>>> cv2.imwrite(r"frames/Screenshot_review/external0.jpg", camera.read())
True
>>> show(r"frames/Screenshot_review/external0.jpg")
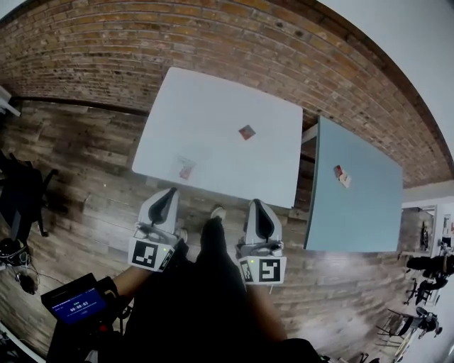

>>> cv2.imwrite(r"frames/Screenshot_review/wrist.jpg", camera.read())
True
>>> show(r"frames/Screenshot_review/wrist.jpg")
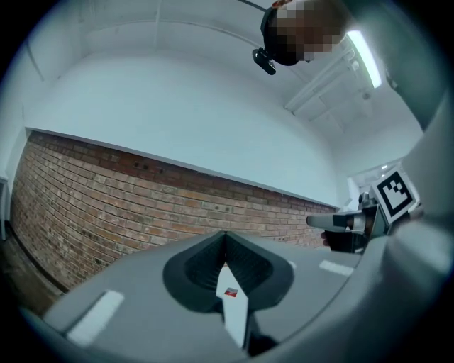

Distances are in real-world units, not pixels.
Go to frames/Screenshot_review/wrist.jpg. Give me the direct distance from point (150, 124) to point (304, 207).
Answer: 1.744 metres
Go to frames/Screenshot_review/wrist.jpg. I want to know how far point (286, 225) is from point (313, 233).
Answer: 0.678 metres
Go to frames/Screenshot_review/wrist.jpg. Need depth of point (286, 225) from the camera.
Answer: 0.973 metres
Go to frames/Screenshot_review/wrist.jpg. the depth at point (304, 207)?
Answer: 1.150 metres
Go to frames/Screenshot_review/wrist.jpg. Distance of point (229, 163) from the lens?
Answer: 0.704 metres
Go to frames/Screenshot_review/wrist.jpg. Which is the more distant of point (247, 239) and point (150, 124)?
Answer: Point (150, 124)
